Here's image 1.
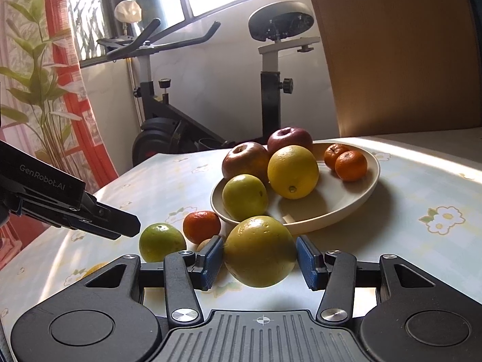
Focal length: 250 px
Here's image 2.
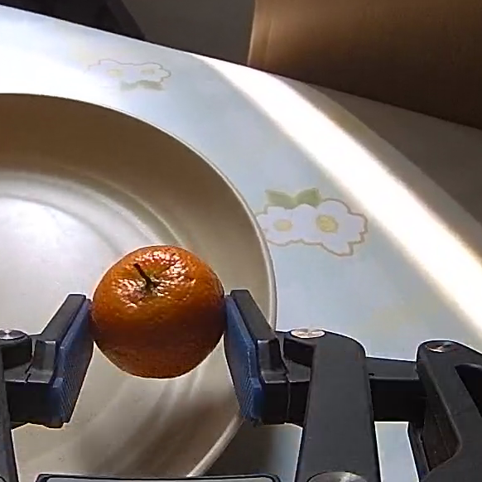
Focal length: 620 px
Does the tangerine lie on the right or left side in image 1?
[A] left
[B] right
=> B
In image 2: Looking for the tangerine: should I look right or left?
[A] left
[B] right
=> A
